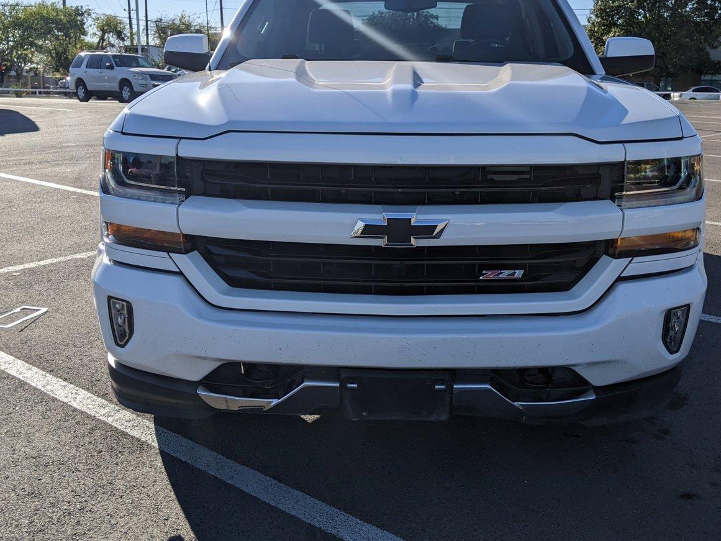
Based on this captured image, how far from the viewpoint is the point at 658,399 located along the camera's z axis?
2569 millimetres

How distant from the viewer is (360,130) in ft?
7.69

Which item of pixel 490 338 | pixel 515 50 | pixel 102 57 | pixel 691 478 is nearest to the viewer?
pixel 490 338

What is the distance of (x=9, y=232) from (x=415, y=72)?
187 inches

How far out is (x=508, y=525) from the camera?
2550 millimetres

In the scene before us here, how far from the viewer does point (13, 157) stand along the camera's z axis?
11430 mm

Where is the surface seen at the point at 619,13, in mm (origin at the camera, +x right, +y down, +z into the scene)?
(18799, -18628, 55664)

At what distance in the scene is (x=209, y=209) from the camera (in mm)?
2408

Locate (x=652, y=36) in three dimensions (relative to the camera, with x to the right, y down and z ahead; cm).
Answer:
(2096, -1679, 5487)

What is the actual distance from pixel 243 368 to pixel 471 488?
3.08 ft

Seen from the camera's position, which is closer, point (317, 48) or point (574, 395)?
point (574, 395)

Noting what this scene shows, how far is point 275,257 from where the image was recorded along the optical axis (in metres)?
2.44

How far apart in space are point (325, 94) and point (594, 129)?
0.87 m

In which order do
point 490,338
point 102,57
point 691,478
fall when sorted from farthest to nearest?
1. point 102,57
2. point 691,478
3. point 490,338

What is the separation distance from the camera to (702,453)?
3012mm

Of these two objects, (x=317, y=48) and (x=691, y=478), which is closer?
(x=691, y=478)

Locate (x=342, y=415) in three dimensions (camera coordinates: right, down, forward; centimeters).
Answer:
(-6, 46, 247)

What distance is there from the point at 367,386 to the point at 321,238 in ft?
1.54

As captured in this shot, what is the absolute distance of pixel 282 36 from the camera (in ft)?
13.1

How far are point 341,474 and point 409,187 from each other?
1.15 metres

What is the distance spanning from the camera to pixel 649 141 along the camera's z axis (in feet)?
7.99

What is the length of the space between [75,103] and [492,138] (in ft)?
85.6

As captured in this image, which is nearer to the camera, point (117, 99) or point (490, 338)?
point (490, 338)
